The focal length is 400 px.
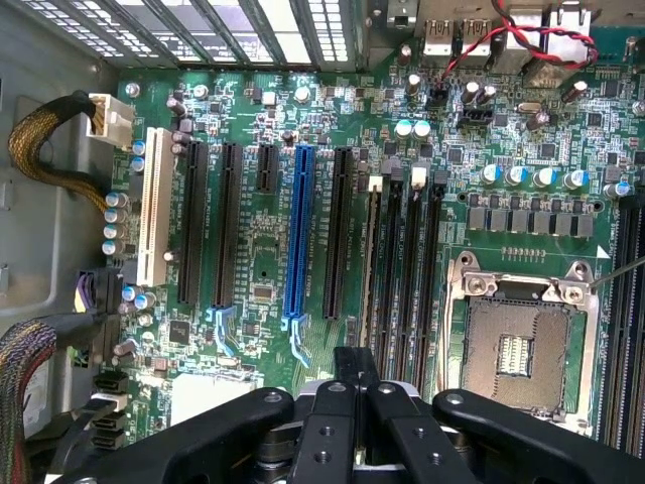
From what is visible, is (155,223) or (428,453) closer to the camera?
(428,453)

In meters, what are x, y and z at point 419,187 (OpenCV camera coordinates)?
(0.048, -0.029, 0.194)

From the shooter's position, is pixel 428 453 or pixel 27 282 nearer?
pixel 428 453

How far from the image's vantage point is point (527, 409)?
201 millimetres

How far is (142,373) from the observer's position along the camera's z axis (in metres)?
0.232

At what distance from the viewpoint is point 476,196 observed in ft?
0.671

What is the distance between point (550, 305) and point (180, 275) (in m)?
0.195

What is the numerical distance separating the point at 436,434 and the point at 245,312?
0.506 ft

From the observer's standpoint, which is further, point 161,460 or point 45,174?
point 45,174

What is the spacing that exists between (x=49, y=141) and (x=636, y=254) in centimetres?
29.3

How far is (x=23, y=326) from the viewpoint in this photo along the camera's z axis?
158mm

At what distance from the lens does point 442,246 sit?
208mm

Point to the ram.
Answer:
(370, 263)

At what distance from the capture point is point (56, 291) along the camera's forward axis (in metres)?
0.209

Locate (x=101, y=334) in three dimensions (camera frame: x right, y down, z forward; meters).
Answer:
(-0.121, 0.048, 0.216)

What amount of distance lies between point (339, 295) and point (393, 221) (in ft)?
0.160

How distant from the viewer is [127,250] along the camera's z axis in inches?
9.07

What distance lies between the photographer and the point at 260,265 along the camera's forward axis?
0.222m

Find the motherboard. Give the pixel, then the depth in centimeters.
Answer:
(271, 253), 22.1 centimeters

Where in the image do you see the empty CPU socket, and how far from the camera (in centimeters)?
[515, 348], 20.3 centimeters
